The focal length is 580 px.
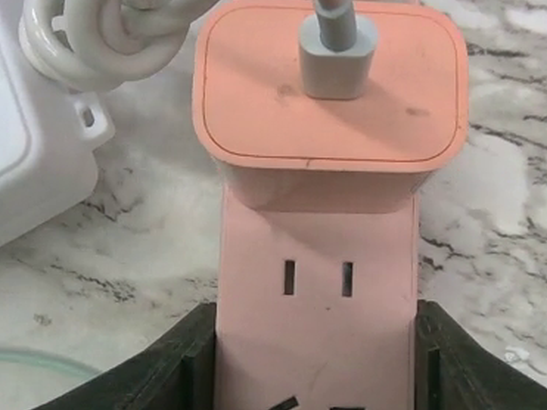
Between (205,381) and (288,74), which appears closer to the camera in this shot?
(288,74)

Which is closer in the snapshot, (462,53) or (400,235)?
(462,53)

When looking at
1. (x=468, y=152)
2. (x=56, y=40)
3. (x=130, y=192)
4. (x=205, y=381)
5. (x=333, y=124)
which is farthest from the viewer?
(x=130, y=192)

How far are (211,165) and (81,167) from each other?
44 millimetres

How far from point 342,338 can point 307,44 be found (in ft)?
0.217

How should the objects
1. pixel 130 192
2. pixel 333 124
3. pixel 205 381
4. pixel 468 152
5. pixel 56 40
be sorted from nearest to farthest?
pixel 333 124 → pixel 205 381 → pixel 56 40 → pixel 468 152 → pixel 130 192

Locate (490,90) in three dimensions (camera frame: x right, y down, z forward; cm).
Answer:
(7.1, -3.8, 18.5)

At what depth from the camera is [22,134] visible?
156 millimetres

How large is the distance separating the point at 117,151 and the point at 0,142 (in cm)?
5.3

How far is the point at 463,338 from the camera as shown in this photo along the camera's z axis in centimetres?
10.9

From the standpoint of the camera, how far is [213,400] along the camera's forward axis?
123 mm

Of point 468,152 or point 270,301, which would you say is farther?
point 468,152

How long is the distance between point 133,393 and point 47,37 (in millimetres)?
101

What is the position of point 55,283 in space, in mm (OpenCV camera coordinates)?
(-72, 27, 201)

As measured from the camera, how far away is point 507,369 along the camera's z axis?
0.092 metres

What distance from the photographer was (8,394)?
196 mm

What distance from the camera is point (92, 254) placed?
7.91 inches

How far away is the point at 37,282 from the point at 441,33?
16.3 cm

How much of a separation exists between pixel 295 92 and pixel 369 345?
6.0 cm

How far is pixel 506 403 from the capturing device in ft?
0.255

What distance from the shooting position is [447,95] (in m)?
0.088

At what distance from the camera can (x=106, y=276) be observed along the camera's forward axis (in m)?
0.198

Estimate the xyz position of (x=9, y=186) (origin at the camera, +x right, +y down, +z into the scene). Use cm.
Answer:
(-6.7, -0.4, 15.7)
